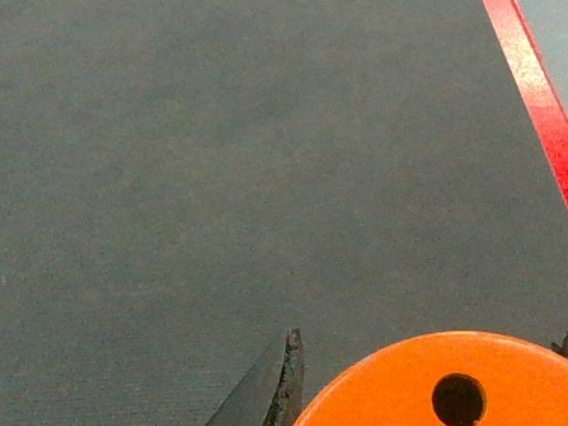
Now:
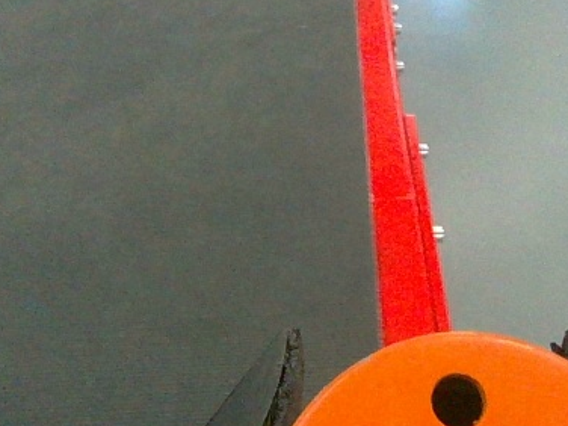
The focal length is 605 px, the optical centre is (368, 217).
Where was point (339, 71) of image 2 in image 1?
[496, 92]
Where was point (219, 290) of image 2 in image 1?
hidden
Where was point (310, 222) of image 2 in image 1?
[524, 263]
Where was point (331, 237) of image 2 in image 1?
[553, 280]
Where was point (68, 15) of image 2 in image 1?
[186, 29]
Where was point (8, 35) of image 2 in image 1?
[128, 51]
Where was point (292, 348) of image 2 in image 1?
on the gripper
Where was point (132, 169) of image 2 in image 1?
[311, 202]
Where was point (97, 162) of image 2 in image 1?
[270, 193]
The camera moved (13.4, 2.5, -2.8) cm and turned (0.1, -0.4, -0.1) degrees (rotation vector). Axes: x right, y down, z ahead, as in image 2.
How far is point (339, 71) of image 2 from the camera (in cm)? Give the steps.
In image 1: (496, 92)
Lens distortion: small
Without the rotation = (496, 92) rotated by (-0.1, 0.4, 0.1) degrees = (501, 93)
Parallax in x = 501 - 339 = 162 px
Pixels from centre = 501 - 368 = 133 px
Depth = (focal length · move right - pixels from centre · move ahead) / parallax = (605 · 13.4 - 133 · (-2.8)) / 162 = (8107 - (-372.4)) / 162 = 8479.4 / 162 = 52.3 cm
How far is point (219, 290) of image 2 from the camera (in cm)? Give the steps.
In image 1: hidden, so can't triangulate
Estimated depth ≈ 35.0 cm
